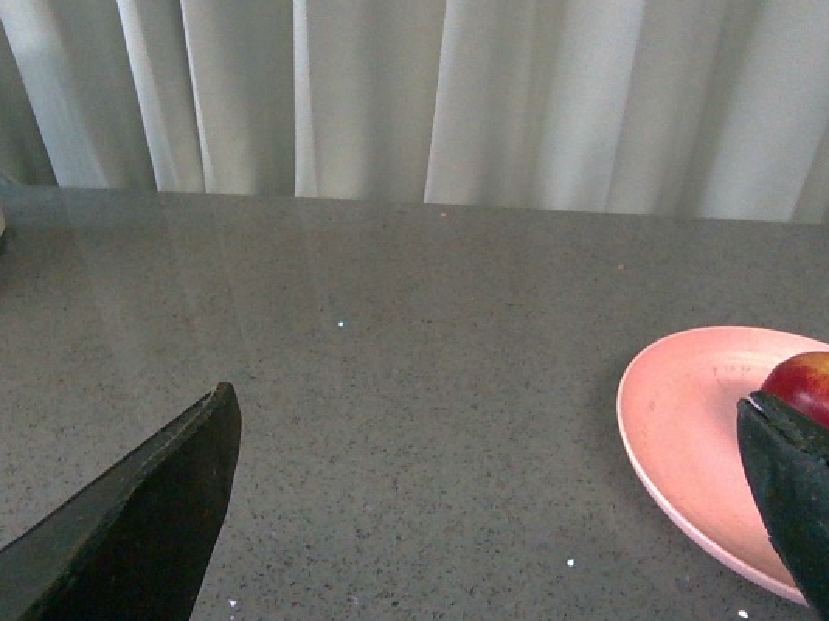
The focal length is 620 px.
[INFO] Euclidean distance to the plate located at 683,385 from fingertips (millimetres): 402
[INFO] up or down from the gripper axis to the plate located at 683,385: down
